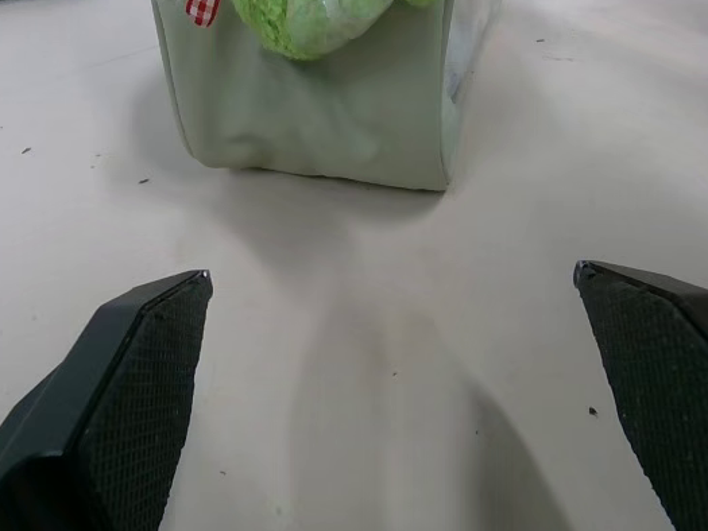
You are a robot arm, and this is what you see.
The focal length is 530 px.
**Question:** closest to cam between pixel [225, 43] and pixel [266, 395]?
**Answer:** Pixel [266, 395]

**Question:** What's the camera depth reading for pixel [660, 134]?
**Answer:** Approximately 20.6 cm

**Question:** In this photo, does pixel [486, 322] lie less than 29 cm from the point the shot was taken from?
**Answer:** Yes

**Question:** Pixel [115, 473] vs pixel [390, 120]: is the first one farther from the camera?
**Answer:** No

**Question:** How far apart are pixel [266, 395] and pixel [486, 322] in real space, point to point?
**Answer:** Approximately 6.0 cm

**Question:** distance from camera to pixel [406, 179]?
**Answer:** Approximately 18.3 cm

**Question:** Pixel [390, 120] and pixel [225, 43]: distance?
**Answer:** Approximately 5.6 cm

